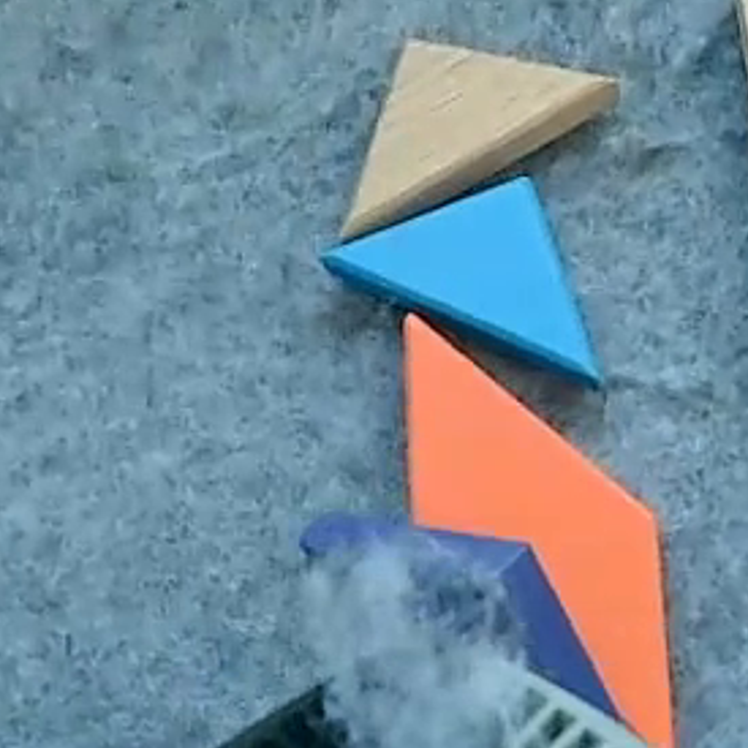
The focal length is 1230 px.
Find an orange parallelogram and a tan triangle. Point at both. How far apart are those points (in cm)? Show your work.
Orange parallelogram: at (493, 471), depth ≈ 17.9 cm
Tan triangle: at (463, 112), depth ≈ 19.2 cm
Gap across the image ≈ 5.6 cm
Depth gap = 19.2 - 17.9 = 1.3 cm
Distance = √(gap across the image² + depth gap²) = √(5.6² + 1.3²) = 5.7 cm
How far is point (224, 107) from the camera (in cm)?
21.0
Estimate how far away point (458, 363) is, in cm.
18.4
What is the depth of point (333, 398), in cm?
19.6
